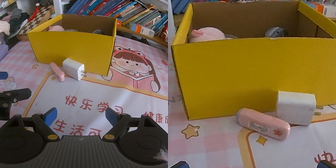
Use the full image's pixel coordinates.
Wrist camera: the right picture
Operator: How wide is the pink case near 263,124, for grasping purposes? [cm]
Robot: Maybe 2.7 cm.
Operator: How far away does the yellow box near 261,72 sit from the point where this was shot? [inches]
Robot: It's roughly 9.6 in from the lens.
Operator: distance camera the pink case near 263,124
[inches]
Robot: Looks like 10.0 in.
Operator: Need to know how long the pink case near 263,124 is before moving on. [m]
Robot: I'd guess 0.074 m.
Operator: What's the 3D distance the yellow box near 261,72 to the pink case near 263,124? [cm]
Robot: 6.5 cm
